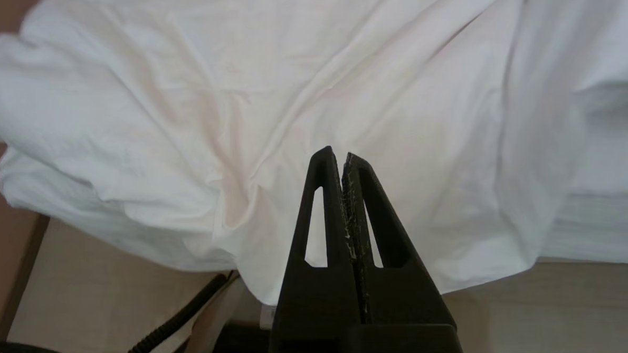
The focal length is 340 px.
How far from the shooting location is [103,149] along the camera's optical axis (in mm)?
368

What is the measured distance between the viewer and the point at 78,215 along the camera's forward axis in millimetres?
589

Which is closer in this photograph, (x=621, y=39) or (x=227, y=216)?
(x=621, y=39)

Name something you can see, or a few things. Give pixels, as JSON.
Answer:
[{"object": "black cable", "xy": [179, 317]}, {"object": "duvet", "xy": [294, 83]}]

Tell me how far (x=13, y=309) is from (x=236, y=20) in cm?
140.6

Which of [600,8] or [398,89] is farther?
[398,89]

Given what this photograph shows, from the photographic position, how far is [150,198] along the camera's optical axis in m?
0.336

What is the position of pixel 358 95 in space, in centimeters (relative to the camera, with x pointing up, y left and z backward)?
(7.1, -3.9, -30.0)

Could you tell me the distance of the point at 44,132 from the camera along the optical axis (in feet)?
1.308

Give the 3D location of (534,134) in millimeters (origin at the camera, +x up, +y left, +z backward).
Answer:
(28, -148, -225)

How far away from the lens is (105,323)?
108.4cm

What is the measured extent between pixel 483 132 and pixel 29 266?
63.18 inches

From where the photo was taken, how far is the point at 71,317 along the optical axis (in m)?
1.132

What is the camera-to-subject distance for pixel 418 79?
280 mm

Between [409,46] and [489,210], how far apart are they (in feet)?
0.523

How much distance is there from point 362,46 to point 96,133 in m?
0.302

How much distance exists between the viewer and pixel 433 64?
281 millimetres

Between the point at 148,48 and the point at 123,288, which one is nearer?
the point at 148,48
